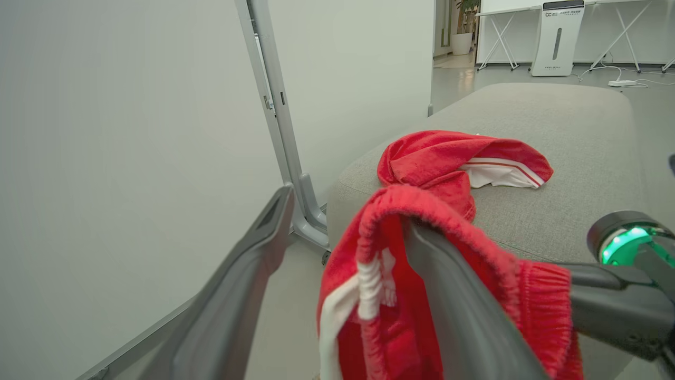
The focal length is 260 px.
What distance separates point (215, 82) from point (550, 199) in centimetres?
67.7

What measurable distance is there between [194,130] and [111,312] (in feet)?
1.397

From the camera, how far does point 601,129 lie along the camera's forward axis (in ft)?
1.885

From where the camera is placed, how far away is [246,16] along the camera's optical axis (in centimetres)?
59.7

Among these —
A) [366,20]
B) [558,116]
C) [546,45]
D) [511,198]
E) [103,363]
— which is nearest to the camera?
[511,198]

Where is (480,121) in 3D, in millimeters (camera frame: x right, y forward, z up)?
(374, 677, 159)

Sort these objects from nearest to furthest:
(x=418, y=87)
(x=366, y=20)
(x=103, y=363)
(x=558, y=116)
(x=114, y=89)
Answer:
(x=114, y=89) → (x=103, y=363) → (x=558, y=116) → (x=366, y=20) → (x=418, y=87)

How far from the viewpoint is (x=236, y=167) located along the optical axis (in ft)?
2.182

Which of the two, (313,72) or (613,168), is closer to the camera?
(613,168)

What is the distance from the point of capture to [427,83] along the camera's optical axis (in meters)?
1.304

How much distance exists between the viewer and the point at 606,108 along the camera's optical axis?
68.3 centimetres

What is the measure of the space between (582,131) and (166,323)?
109.6 centimetres

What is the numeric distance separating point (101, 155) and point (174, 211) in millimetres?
178

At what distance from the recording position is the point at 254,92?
657mm

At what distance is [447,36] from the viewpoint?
4190 mm

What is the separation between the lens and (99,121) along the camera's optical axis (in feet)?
1.467

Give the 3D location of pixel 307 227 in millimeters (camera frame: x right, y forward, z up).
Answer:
(-97, 834, -147)

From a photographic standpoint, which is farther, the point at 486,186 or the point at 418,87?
the point at 418,87

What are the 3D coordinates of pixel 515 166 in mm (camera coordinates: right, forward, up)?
(286, 414, 25)

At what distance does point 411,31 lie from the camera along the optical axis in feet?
3.567

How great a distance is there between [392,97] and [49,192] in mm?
1072

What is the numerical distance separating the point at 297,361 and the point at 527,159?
1.966ft

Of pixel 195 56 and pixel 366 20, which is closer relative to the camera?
pixel 195 56
